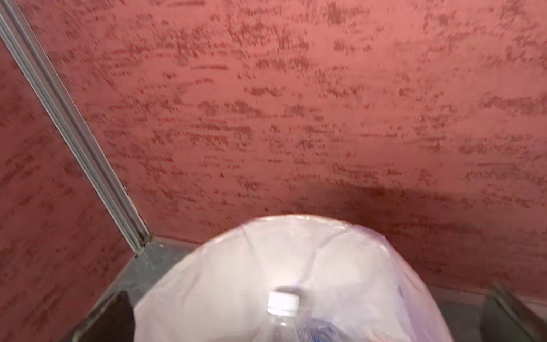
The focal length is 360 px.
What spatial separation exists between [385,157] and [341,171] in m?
0.071

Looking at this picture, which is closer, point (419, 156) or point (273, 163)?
point (419, 156)

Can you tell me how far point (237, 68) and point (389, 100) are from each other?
8.14 inches

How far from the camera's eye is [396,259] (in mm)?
281

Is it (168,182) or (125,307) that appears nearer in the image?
(125,307)

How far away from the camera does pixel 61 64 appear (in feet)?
2.104

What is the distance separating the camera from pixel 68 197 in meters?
0.751

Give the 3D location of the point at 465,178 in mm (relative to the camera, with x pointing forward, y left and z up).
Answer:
(444, -247, -8)

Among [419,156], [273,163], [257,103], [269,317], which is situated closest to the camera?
[269,317]

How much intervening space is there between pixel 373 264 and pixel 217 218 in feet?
1.504

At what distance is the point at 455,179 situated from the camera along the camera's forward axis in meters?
0.452

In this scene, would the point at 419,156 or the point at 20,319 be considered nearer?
the point at 419,156

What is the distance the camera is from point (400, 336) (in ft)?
1.127

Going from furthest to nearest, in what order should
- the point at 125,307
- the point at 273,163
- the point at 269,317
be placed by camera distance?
the point at 273,163 > the point at 269,317 > the point at 125,307

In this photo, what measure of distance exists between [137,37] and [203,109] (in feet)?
0.449

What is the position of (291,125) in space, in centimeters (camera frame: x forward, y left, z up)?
(50.6, -2.7, 6.4)

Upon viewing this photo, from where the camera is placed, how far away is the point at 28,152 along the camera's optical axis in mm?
676

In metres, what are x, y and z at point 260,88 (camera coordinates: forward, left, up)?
(0.485, 0.017, 0.109)

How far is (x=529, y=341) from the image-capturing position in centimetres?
7.5

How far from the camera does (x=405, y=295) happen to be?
11.26 inches

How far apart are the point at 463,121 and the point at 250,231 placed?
0.266 m

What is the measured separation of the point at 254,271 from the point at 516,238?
1.162 ft

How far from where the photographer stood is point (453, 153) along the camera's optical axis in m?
0.427
